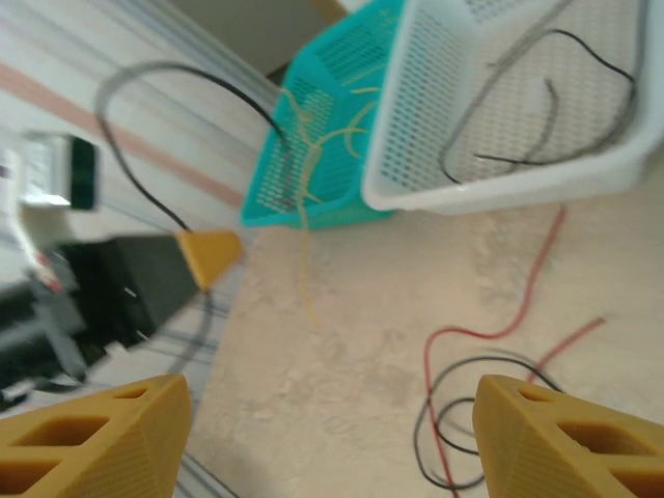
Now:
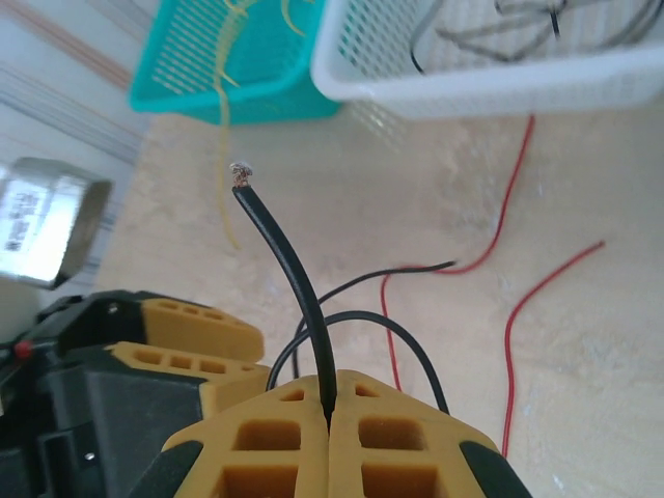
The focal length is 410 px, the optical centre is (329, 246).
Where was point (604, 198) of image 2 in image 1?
[607, 268]
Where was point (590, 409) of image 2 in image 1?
hidden
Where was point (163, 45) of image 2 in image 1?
[264, 176]
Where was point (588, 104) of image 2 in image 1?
[582, 193]
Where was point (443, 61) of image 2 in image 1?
[471, 168]
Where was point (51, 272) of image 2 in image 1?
moved
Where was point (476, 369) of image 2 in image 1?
hidden
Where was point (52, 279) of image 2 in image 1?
moved
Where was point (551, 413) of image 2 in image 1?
hidden
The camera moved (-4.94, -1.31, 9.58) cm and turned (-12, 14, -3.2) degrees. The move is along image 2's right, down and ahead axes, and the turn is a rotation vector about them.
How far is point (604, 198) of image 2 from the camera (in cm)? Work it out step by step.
In image 1: (607, 268)
Lens distortion: small
Corrected for the turn = (607, 268) rotated by (12, -14, 3.2) degrees = (481, 195)
Shift in x = 481 - 604 = -123 px
Pixels from centre = 481 - 329 = 152 px
Depth = (focal length * move right - pixels from centre * move ahead) / shift = (410 * (-4.94) - 152 * 9.58) / (-123) = (-2025.4 - 1456.16) / (-123) = -3481.56 / (-123) = 28.3 cm
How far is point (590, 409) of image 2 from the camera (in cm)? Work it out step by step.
In image 1: hidden, so can't triangulate
Depth: about 25.9 cm
